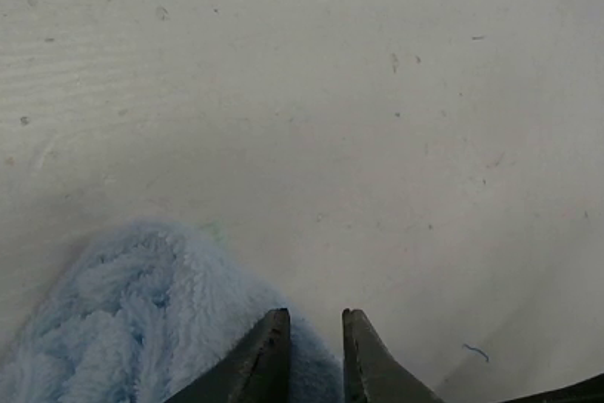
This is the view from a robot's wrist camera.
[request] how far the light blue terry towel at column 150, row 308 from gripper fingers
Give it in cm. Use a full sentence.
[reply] From the end effector fingertips to the light blue terry towel at column 150, row 308 it is 4.1 cm.
